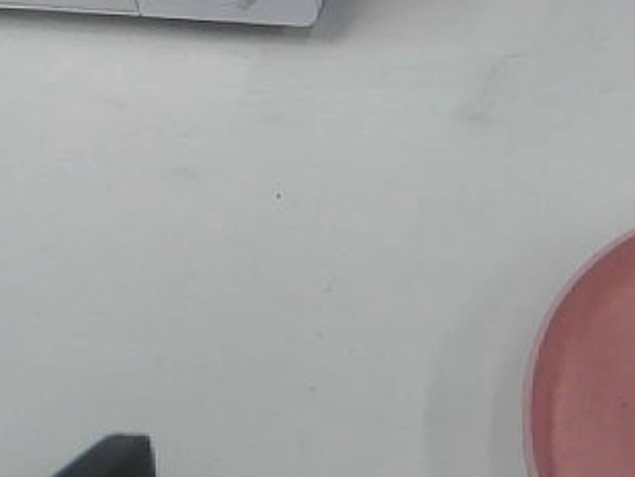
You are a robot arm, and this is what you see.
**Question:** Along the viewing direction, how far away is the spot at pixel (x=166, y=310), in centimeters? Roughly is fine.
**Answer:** 44

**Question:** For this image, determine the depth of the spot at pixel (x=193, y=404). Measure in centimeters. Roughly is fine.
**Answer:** 41

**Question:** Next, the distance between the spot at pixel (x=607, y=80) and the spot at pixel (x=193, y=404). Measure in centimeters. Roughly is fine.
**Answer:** 26

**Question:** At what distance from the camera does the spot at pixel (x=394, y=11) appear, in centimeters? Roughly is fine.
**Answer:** 55

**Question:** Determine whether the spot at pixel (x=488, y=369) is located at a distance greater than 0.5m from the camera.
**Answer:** no

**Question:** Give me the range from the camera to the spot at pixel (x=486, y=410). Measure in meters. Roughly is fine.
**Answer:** 0.39

